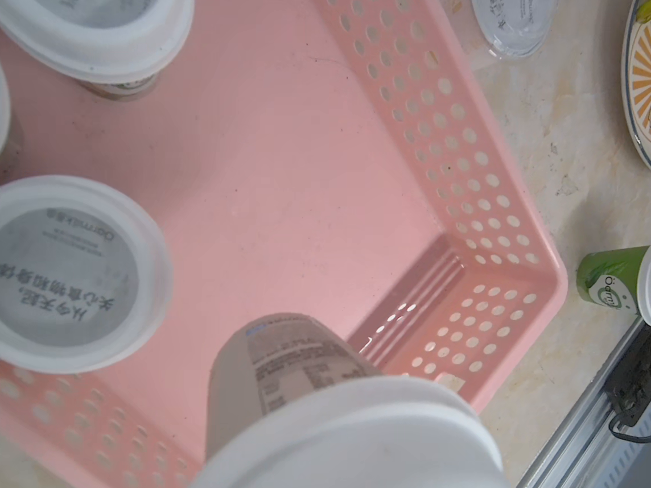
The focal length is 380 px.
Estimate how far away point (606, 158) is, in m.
0.375
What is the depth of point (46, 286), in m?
0.143
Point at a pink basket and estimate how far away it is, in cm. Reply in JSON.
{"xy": [312, 154], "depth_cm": 24.7}
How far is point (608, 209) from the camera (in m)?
0.385
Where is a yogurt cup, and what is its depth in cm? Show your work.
Location: (57, 256)
Opposite edges: (58, 176), (58, 373)
Span in pixels = 373 − 176 = 197 px
Physical span ≈ 6.8 cm
Distance = focal length × physical span / span in pixels = 380 × 6.8 / 197 = 13.1 cm
